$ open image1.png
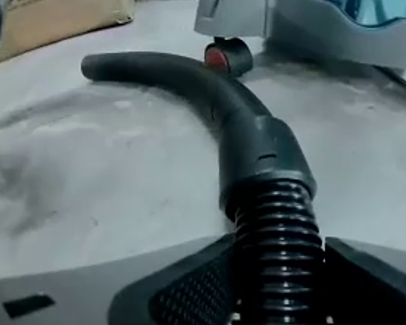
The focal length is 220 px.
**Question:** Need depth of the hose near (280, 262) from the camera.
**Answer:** ~3.1 inches

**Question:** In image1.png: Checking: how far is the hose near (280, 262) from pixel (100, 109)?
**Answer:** ~9.0 inches

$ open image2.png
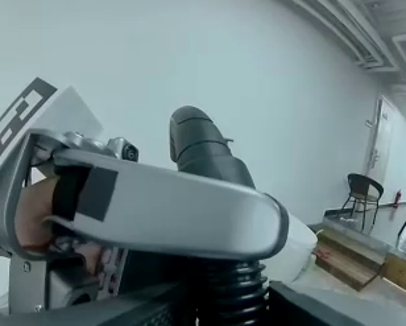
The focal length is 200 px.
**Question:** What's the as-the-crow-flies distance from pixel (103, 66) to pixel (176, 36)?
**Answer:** ~21.4 inches

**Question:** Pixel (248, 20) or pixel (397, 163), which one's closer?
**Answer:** Pixel (248, 20)

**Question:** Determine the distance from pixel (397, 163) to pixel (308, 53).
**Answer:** ~146.5 inches

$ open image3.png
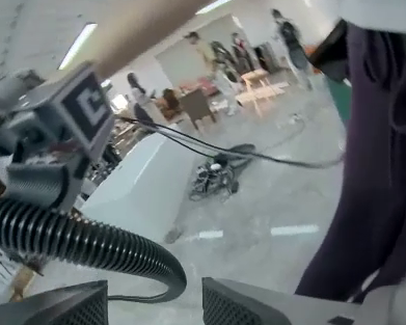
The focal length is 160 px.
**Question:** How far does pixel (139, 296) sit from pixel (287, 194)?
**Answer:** ~52.0 inches

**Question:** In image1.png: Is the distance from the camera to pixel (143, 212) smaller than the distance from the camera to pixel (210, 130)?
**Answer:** Yes

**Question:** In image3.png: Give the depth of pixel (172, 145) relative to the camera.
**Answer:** ~69.7 inches

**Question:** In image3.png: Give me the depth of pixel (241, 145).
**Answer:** ~74.2 inches

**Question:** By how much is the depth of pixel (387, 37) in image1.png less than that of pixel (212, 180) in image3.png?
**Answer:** 55.2 inches

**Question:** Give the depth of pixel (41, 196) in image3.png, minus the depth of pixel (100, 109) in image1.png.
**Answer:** -6.3 inches

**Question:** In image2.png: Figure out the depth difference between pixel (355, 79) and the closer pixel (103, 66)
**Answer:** ~38.9 inches

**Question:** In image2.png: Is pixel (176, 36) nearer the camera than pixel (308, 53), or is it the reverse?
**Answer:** Pixel (176, 36)

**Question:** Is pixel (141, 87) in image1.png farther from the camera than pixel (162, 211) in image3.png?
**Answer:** No

